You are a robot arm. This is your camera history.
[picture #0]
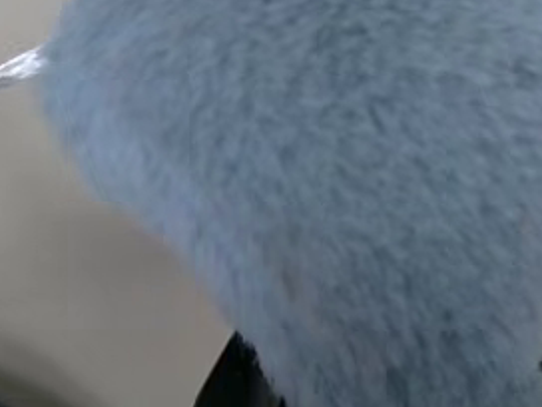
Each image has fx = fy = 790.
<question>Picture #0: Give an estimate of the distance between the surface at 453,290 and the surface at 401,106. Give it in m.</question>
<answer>0.015 meters.</answer>
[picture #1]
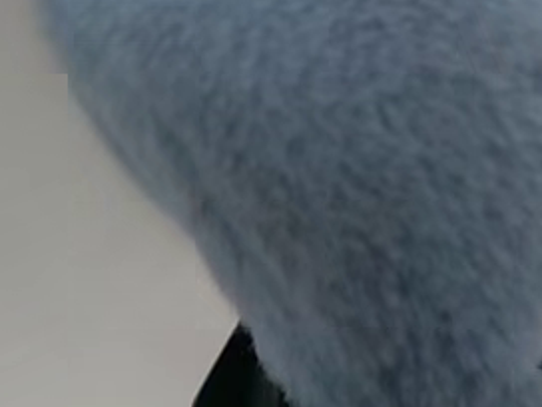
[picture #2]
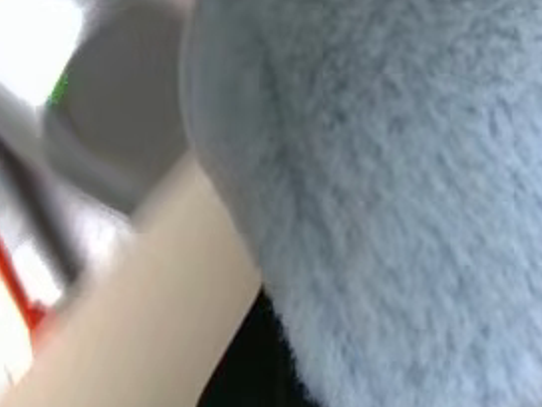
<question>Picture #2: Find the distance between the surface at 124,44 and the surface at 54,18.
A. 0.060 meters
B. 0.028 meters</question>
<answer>B</answer>
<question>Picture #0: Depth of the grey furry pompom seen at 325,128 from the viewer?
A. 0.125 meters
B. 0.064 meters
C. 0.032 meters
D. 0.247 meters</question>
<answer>B</answer>
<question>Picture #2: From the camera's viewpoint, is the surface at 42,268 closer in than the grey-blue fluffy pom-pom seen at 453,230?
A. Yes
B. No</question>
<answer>B</answer>
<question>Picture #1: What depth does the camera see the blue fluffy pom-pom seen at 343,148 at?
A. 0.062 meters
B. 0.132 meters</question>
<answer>A</answer>
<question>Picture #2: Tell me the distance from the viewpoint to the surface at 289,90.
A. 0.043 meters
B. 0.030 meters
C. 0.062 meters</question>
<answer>C</answer>
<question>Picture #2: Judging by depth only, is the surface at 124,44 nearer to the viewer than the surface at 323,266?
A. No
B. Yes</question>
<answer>A</answer>
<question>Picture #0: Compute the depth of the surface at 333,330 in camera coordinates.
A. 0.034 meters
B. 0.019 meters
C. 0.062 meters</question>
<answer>C</answer>
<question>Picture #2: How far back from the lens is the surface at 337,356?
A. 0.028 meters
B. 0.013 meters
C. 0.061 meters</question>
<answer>C</answer>
